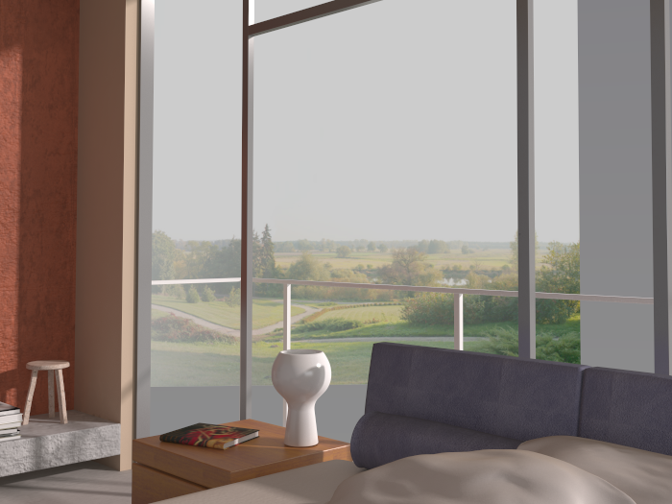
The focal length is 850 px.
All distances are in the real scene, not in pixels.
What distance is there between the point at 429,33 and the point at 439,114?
217cm

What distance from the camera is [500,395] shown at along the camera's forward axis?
2627 millimetres

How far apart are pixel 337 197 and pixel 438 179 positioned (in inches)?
106

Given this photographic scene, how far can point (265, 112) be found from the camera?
21851mm

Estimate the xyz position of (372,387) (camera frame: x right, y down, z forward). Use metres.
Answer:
(0.13, 0.47, 3.02)

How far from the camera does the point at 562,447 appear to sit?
88.3 inches

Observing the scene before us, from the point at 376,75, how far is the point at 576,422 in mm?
20250

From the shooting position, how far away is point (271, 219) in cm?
2189

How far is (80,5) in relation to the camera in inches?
211

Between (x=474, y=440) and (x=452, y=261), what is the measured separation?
1989 centimetres

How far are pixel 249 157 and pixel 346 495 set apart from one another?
2.41 m

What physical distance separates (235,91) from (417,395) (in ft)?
64.6

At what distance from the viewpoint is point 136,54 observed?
500cm

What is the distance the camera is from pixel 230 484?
2682mm

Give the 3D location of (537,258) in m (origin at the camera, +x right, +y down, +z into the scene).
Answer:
(5.29, 0.17, 22.35)

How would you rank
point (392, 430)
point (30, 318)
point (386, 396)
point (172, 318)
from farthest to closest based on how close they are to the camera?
point (172, 318) → point (30, 318) → point (386, 396) → point (392, 430)

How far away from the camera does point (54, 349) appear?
17.4 feet

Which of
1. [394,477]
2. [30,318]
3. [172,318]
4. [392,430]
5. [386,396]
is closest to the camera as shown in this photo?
[394,477]

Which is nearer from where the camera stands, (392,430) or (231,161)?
(392,430)

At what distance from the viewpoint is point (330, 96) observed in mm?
21958

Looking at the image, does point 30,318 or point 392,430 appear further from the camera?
point 30,318

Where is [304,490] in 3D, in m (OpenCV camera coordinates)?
(-0.09, 0.71, 2.60)

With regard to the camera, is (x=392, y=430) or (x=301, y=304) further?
(x=301, y=304)
